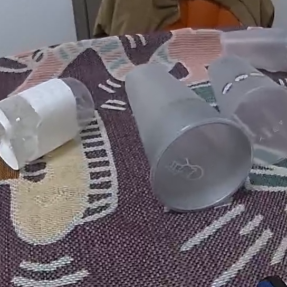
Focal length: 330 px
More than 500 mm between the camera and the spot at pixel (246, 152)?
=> Nope
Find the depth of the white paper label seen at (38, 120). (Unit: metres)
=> Close to 0.289 m.
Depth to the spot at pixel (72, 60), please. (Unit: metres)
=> Looks like 0.466 m.
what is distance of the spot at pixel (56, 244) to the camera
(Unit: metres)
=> The spot at pixel (56, 244) sits about 0.237 m away.
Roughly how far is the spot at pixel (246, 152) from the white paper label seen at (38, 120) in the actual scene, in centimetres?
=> Roughly 18.4 cm in a straight line.
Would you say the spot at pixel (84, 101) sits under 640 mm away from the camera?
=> Yep
